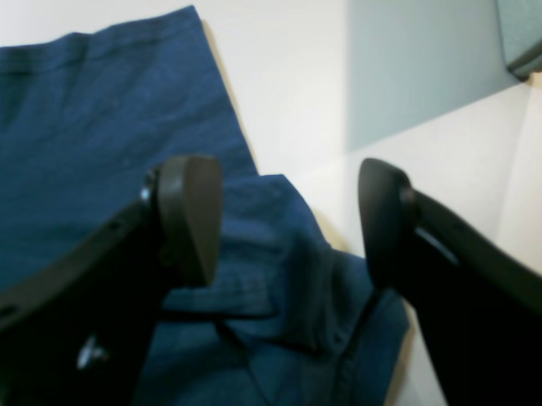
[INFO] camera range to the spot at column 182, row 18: 20 cm
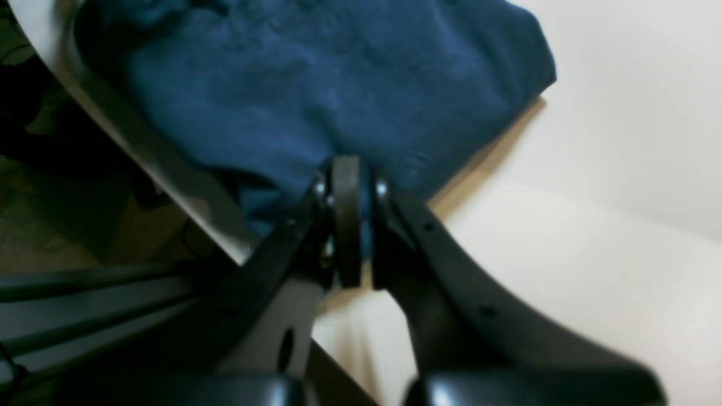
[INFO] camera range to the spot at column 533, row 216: 19 cm
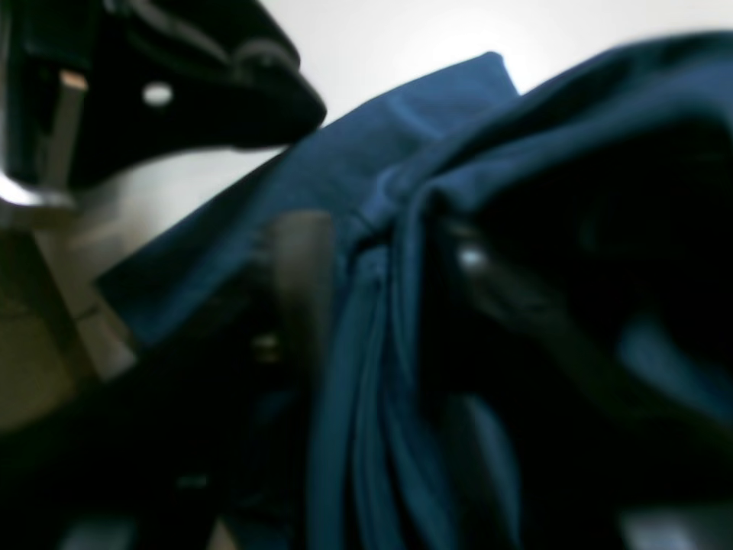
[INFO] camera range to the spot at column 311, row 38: 20 cm
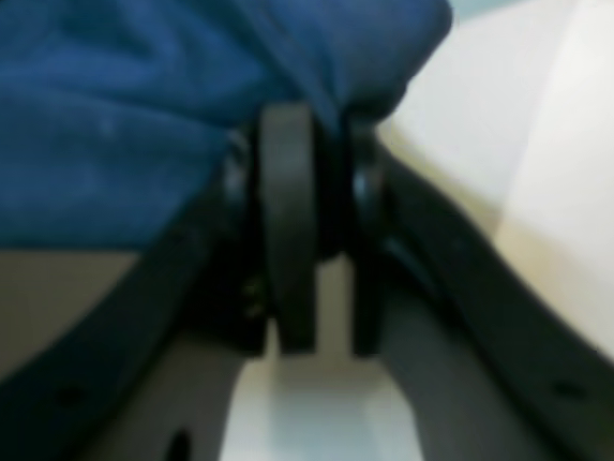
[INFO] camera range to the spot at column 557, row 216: 28 cm
